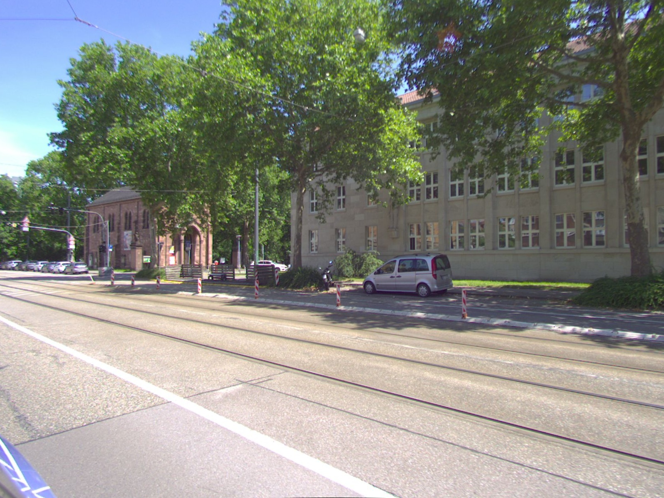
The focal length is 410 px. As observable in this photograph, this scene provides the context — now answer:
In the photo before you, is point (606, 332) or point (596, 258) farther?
point (596, 258)

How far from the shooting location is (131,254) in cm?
5106

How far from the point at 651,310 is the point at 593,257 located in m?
10.8

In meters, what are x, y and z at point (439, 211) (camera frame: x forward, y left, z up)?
(28.32, -7.37, 2.53)

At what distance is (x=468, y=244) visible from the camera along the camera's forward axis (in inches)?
1073

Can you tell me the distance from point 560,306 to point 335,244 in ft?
73.6

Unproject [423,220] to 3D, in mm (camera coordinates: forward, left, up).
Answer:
(29532, -6581, 1972)

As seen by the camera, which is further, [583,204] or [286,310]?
[583,204]

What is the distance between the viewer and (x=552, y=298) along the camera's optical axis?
51.3 feet

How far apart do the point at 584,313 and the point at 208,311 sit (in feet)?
36.6

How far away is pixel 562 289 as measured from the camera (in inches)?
733

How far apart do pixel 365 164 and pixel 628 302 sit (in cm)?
1534

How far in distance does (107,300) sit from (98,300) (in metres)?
0.32

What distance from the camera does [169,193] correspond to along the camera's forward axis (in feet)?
112

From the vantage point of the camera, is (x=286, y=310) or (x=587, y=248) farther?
(x=587, y=248)

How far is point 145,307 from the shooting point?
44.4 feet

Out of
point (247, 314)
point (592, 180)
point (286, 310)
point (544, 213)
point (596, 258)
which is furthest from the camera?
point (592, 180)

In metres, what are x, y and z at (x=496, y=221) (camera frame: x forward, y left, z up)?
(25.96, -10.38, 1.66)

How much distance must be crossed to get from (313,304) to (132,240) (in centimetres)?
4937

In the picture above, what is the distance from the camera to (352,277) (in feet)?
97.0

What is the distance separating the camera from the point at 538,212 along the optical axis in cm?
2430

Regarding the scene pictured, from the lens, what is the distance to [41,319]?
35.6 feet

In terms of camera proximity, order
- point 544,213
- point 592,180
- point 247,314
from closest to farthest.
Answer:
point 247,314, point 544,213, point 592,180
